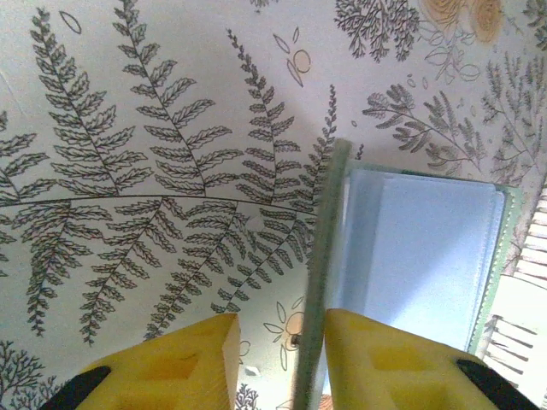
How far back from the spot at (158, 100) is the spot at (441, 193) along the optical axis?
(a) 67 millimetres (b) 113 millimetres (c) 40 millimetres
Answer:
c
How far back from the spot at (37, 88) is the spot at (502, 55) along the optical axis?
(a) 362 millimetres (b) 112 millimetres (c) 245 millimetres (d) 166 millimetres
Answer:
b
How far back from the spot at (267, 369) is the spot at (455, 143) along the optical axis?
(a) 6 millimetres (b) 11 millimetres (c) 23 millimetres (d) 46 millimetres
Answer:
d
Guess how far the spot at (378, 249) is from the lens.
(a) 72 millimetres (b) 132 millimetres (c) 39 millimetres (d) 243 millimetres
Answer:
b
